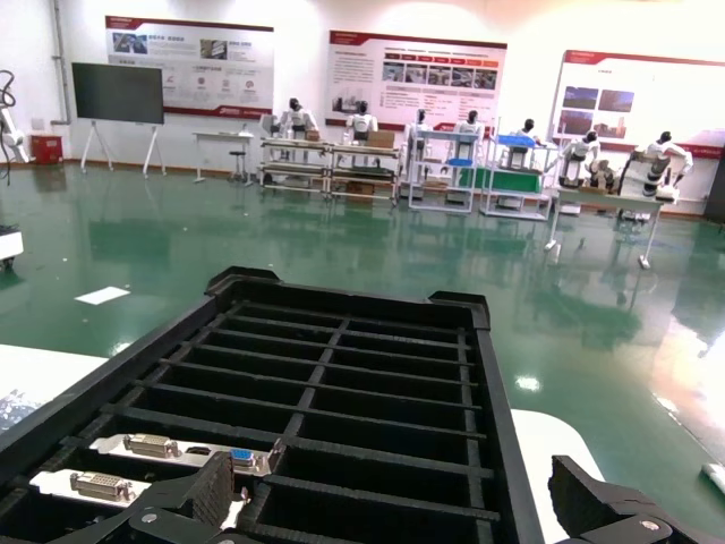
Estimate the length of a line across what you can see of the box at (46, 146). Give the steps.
Real size ≈ 41.3 cm
Edges: (46, 135), (46, 164)
Apparent size = 164 - 135 = 29 px
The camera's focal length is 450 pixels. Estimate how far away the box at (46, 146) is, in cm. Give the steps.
Depth = focal length · real size / apparent size = 450 · 41.3 / 29 = 640.9 cm
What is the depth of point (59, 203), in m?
4.60
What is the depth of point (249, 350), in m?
0.48
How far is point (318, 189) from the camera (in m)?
6.20
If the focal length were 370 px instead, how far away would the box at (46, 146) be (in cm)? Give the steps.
Depth = focal length · real size / apparent size = 370 · 41.3 / 29 = 526.9 cm
